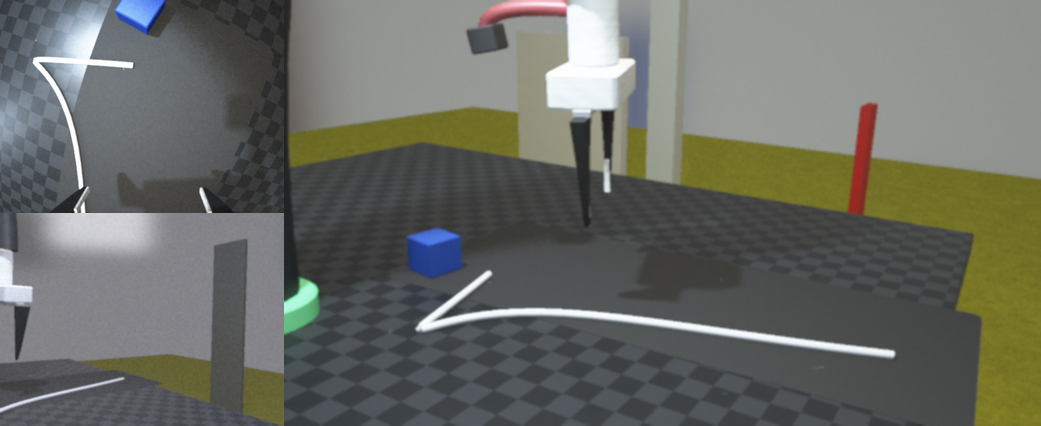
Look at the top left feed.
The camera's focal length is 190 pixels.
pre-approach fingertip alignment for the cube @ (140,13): 4 mm to the left, 158 mm up
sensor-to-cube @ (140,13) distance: 164 mm
